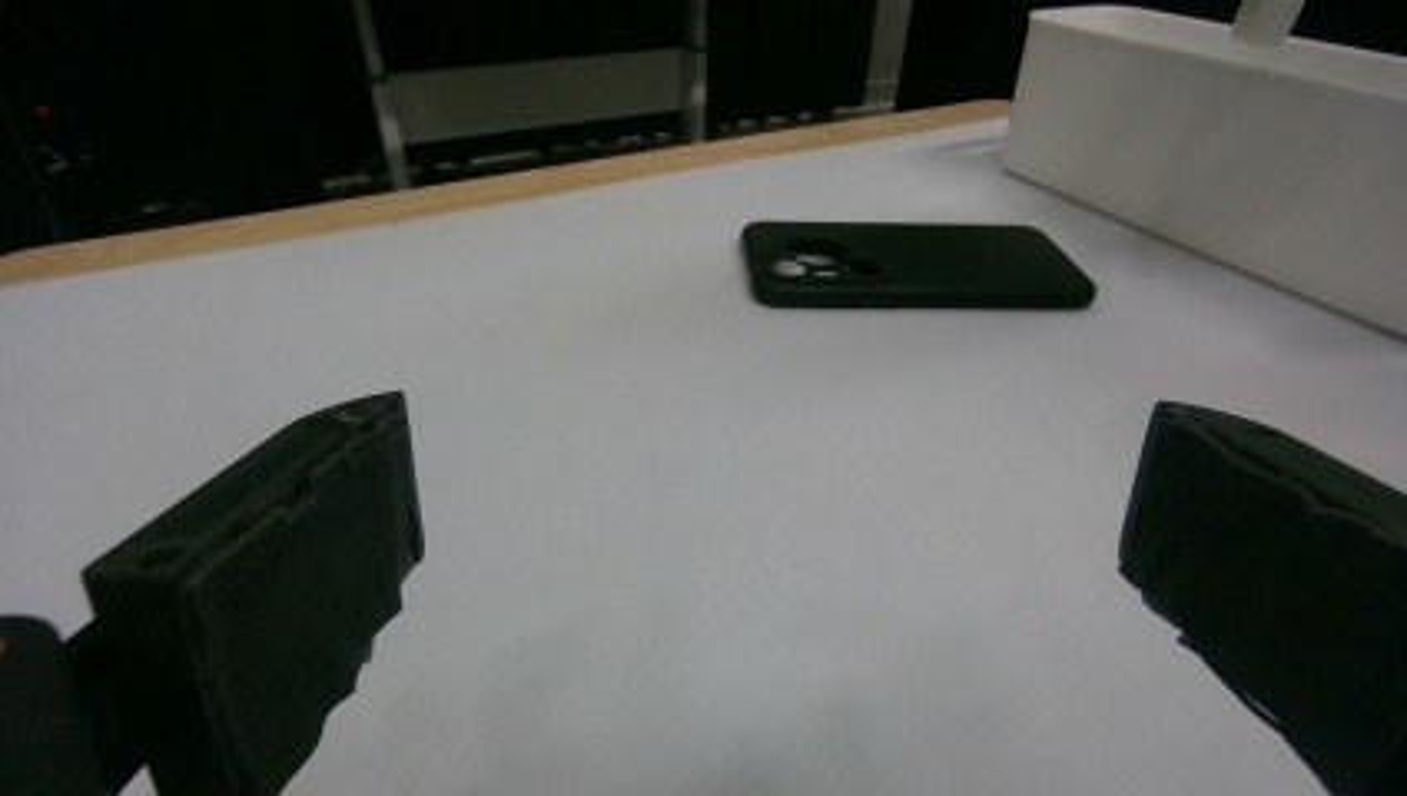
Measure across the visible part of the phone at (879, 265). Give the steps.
Physical size: about 16.3 cm
Endpoints: (748, 265), (1076, 265)
Apparent size = 1076 - 748 = 328 px
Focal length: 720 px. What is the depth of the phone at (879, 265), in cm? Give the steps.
Distance from the camera = focal length * physical size / apparent size = 720 * 16.3 / 328 = 35.8 cm
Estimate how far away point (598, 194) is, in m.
0.43
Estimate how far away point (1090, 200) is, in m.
0.43
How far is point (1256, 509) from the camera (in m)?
0.07
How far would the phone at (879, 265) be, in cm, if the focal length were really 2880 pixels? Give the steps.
Distance from the camera = focal length * physical size / apparent size = 2880 * 16.3 / 328 = 143.1 cm
